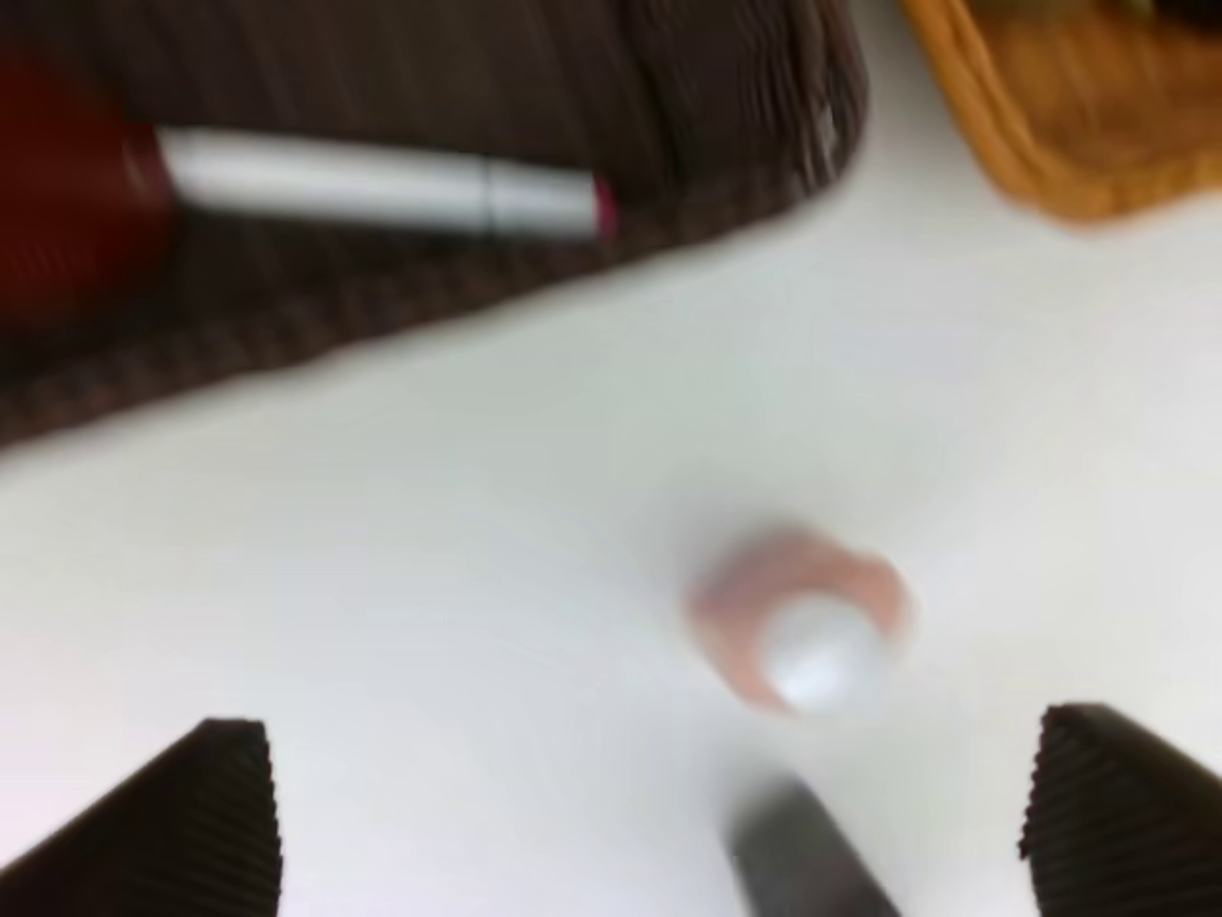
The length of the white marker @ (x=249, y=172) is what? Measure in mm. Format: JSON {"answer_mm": 129}
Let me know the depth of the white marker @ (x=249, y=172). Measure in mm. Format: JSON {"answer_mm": 340}
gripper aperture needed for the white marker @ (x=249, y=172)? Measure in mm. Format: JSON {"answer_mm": 23}
